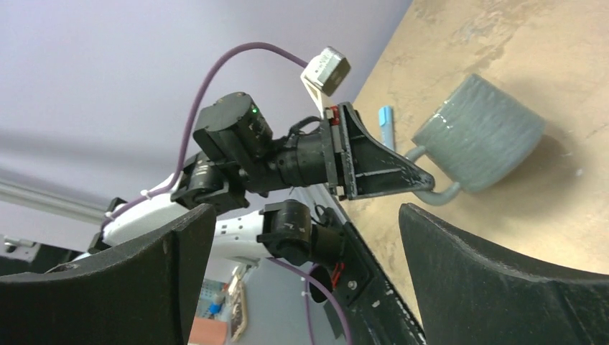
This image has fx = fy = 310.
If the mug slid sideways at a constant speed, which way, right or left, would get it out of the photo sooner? right
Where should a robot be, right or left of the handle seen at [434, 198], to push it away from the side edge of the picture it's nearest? right
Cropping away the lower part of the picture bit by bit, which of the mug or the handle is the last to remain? the mug
